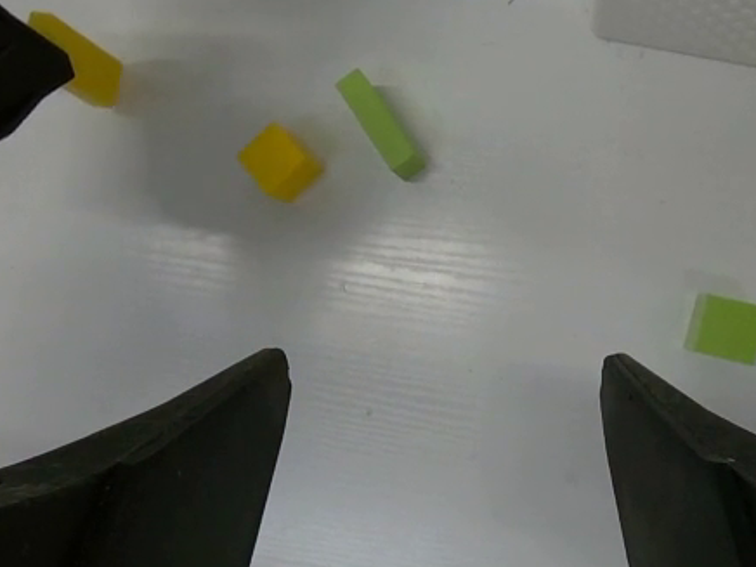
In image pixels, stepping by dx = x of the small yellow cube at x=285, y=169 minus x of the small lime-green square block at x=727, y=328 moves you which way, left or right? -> left
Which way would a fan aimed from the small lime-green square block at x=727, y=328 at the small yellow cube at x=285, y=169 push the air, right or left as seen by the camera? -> left
